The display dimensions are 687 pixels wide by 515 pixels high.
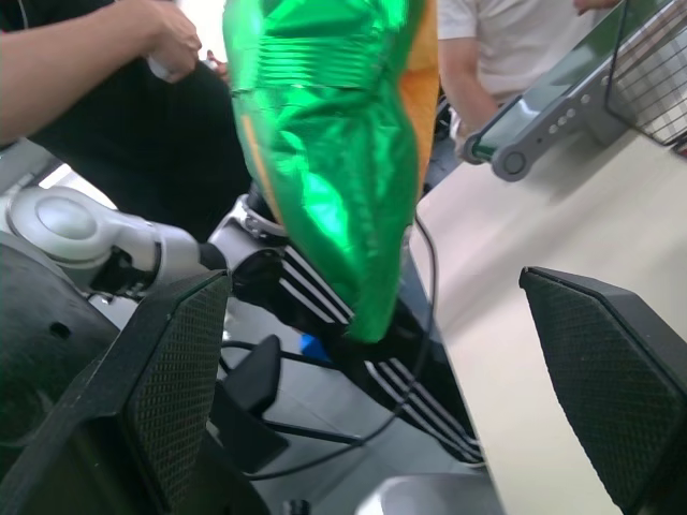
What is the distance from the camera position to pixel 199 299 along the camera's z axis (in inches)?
3.22

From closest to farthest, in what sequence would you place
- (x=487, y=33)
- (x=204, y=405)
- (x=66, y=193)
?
1. (x=204, y=405)
2. (x=66, y=193)
3. (x=487, y=33)

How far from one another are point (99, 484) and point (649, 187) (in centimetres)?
42.3

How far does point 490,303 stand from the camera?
40.0cm

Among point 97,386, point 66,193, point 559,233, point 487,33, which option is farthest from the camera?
point 487,33

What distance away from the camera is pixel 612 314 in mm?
72

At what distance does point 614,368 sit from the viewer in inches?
2.74

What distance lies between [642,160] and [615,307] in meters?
0.390

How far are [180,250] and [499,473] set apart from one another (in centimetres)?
31.2

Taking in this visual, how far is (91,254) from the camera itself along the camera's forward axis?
0.987 ft

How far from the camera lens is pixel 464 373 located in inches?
14.24

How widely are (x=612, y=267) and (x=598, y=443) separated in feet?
0.977

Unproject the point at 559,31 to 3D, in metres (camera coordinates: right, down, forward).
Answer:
(0.464, -0.478, 0.884)

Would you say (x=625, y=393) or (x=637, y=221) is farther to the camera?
(x=637, y=221)

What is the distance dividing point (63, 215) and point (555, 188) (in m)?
0.451

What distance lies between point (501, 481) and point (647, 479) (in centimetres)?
24.3

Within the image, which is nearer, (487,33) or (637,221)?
(637,221)

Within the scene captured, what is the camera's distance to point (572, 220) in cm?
39.3

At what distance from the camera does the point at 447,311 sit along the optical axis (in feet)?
1.436

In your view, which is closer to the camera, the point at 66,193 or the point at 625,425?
the point at 625,425

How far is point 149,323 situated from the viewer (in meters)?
0.071

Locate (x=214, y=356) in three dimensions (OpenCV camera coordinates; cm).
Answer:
(-2.7, 2.1, 8.9)

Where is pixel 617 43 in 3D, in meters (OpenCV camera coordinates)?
(0.261, -0.202, 0.394)
